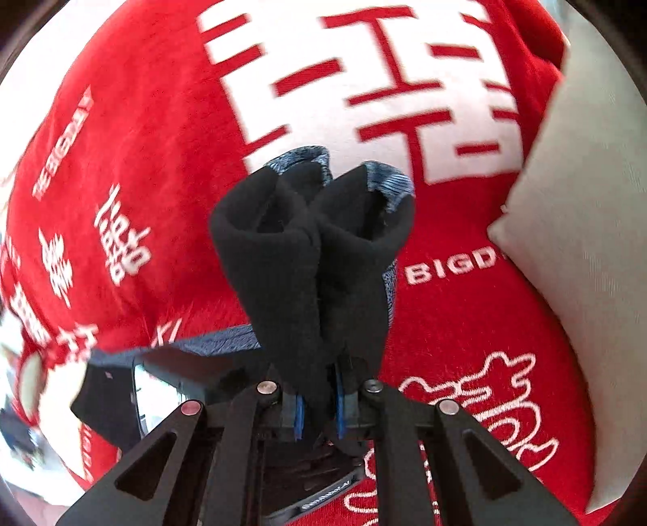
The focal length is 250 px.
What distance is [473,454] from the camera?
0.161 feet

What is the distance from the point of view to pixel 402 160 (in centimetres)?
24.2

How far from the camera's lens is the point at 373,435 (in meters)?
0.066

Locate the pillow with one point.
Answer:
(586, 243)

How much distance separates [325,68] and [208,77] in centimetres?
12.7

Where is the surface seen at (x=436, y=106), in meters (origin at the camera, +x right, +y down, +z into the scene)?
(0.132, -0.185, 0.203)

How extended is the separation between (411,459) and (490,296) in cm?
23.4

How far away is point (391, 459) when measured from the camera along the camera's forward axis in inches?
1.89

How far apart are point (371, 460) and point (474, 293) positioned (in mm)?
194

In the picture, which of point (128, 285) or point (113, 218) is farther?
point (128, 285)

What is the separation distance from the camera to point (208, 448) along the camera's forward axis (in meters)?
0.061

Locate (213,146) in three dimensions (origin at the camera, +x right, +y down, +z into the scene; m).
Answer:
(-0.116, -0.145, 0.235)

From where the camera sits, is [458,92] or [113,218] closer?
[458,92]

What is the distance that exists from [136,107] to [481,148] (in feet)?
1.420

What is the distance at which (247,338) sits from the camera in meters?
0.280

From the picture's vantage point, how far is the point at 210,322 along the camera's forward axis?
353 mm

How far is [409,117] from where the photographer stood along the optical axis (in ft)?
0.702

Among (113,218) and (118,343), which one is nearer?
(113,218)
